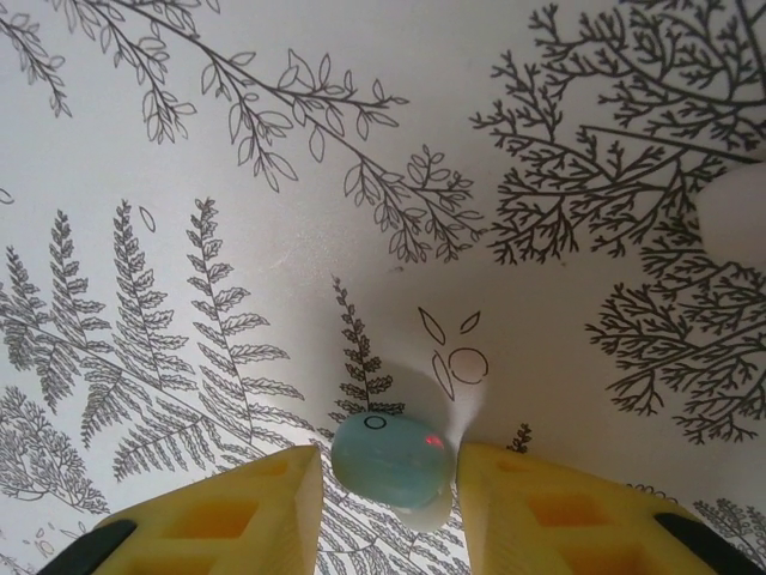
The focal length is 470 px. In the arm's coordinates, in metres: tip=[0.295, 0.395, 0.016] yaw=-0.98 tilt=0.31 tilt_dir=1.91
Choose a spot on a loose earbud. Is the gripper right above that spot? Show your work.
Loose earbud: pixel (391, 464)
Where the gripper would land: (392, 465)
Error right in the picture ≈ 0.003 m
Error up in the picture ≈ 0.008 m
Picture right, in the arm's axes = (cos(yaw), sin(yaw)) = (cos(-0.98), sin(-0.98)) = (0.557, -0.830)
Picture up, in the arm's axes = (-sin(yaw), cos(yaw)) = (0.830, 0.557)
Move = error right × picture right + error up × picture up = 0.003 × (0.557, -0.830) + 0.008 × (0.830, 0.557) = (0.008, 0.002) m
Target = tip + move = (0.295, 0.395) + (0.008, 0.002) = (0.303, 0.397) m
Distance to move = √(0.008² + 0.002²) = 0.008 m
Lined up (within 0.02 m)? 0.008 < 0.02, so yes
